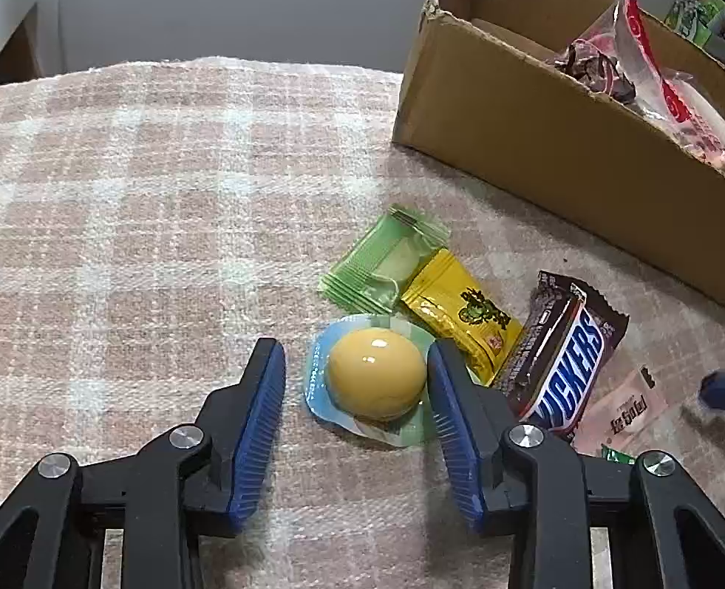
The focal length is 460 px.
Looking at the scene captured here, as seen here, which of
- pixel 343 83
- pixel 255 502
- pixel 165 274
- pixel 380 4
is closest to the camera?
pixel 255 502

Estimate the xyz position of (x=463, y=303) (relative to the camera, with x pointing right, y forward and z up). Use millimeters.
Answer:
(32, 143, -3)

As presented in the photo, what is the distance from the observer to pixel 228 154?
0.161 metres

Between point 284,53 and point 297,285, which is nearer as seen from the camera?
point 297,285

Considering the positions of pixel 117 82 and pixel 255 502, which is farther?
pixel 117 82

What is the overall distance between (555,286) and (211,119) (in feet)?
0.483

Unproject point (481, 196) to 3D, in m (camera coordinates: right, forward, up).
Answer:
(0.049, 0.180, 0.040)

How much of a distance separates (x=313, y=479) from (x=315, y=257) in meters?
0.071

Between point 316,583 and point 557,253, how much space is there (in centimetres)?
14.8

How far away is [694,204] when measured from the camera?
14.2 centimetres

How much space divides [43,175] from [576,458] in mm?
189

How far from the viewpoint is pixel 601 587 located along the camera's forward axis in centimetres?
11.0

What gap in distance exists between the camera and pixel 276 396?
4.34 inches

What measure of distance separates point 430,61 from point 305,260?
0.083 m

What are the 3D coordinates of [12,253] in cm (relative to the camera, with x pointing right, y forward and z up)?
(-12.1, 12.3, 1.0)

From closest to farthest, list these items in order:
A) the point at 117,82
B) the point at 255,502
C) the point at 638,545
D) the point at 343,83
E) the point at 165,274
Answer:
the point at 638,545
the point at 255,502
the point at 165,274
the point at 117,82
the point at 343,83

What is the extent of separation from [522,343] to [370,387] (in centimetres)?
5.1

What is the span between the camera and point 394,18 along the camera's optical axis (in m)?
0.581

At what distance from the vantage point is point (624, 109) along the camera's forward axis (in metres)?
0.126

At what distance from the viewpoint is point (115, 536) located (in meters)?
0.096

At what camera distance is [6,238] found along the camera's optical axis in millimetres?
125

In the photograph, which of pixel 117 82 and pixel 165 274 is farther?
pixel 117 82

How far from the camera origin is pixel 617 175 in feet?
0.490
